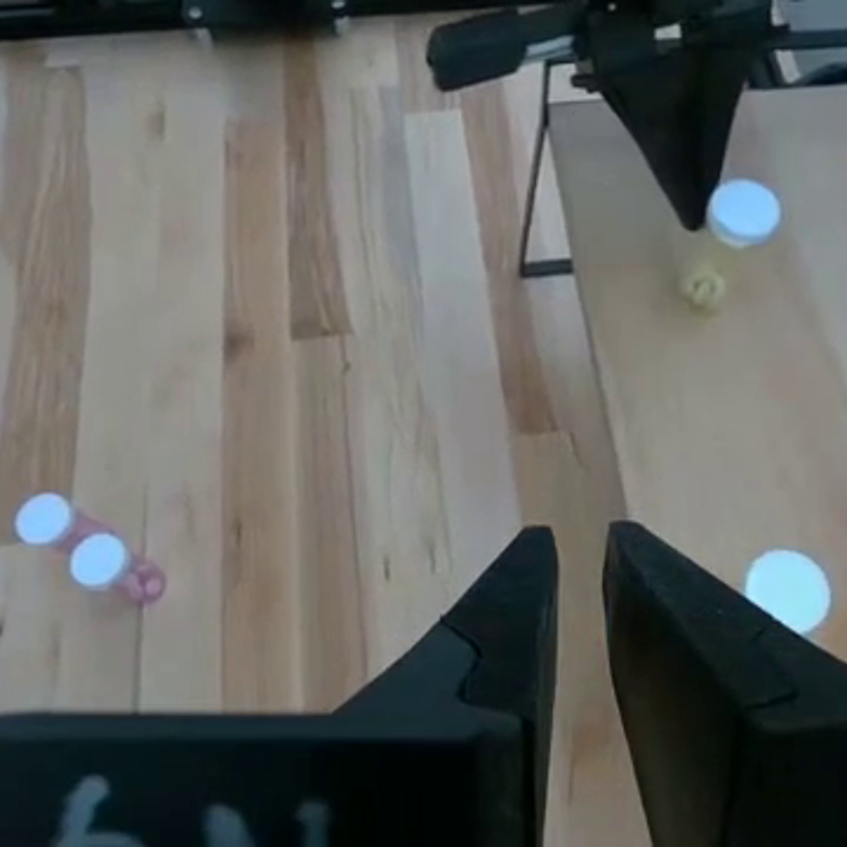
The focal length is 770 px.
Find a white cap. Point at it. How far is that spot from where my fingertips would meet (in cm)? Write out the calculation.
Where the fingertips would meet: pixel (580, 556), depth ~ 10.9 cm
White cap: pixel (789, 589), depth ~ 23.6 cm
Ahead = object depth - fingertip depth = 23.6 - 10.9 = 12.7 cm
Right of the fingertips ~ 7.7 cm
Down from the fingertips ~ 3.2 cm
Straight-line distance = sqrt(ahead**2 + right**2 + down**2) = sqrt(12.7**2 + 7.7**2 + 3.2**2) = 15.2 cm
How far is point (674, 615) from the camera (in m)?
0.076
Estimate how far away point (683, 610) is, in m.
0.077
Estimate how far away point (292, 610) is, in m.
0.430
